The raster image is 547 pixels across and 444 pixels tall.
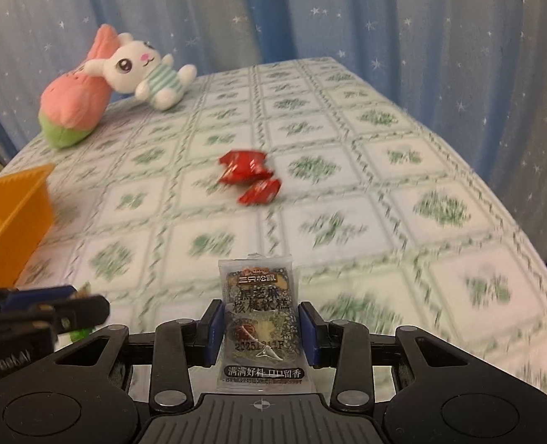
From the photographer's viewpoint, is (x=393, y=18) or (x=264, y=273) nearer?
(x=264, y=273)

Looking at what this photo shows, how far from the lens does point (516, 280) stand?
18.0cm

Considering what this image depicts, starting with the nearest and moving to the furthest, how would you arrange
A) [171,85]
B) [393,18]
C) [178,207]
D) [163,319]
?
[163,319]
[178,207]
[171,85]
[393,18]

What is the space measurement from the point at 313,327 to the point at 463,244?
0.18m

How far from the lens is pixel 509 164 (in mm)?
811

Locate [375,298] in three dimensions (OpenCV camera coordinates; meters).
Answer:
(0.069, 0.051, 0.197)

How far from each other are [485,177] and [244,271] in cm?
101.8

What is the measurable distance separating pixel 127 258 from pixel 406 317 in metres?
0.23

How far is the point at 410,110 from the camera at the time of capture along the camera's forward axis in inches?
29.38

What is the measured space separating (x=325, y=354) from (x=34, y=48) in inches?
47.03

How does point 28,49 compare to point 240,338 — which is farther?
point 28,49

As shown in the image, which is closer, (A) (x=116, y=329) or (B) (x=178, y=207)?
(A) (x=116, y=329)

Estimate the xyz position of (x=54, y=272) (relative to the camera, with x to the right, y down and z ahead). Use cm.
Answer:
(-22.4, 5.0, 26.0)

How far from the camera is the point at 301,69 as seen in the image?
58.1 centimetres

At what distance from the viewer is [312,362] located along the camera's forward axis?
0.09 metres

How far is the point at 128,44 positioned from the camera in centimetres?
46.1

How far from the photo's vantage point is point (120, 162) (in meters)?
0.39

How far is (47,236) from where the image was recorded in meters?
0.31

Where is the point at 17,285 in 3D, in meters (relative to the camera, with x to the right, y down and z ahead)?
(-0.283, 0.067, 0.253)

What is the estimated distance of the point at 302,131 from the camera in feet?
1.23

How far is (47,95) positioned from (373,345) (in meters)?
0.63

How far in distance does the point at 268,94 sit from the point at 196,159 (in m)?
0.21

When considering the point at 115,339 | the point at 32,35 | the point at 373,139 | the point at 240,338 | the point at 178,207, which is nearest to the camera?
the point at 115,339
